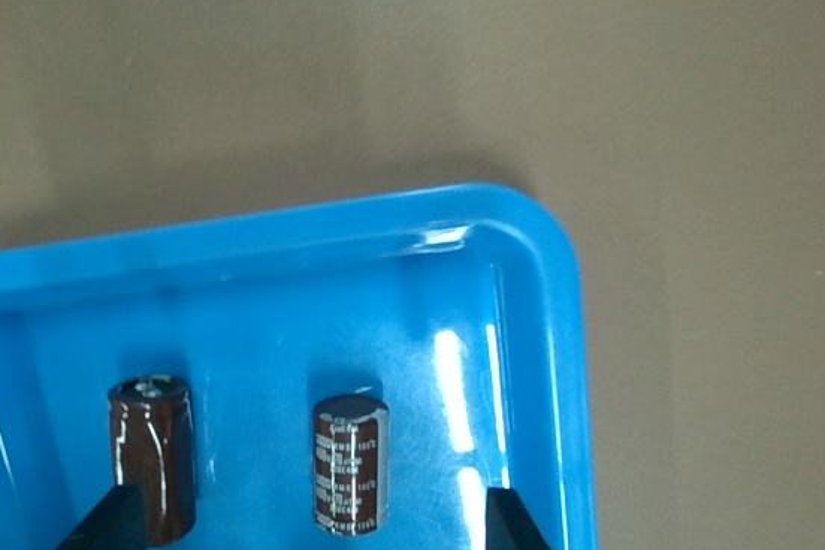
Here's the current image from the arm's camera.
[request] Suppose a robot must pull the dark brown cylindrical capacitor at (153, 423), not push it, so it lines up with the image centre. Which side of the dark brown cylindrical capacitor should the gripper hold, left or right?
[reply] Right.
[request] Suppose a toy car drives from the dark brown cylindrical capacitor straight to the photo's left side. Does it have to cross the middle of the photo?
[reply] No.
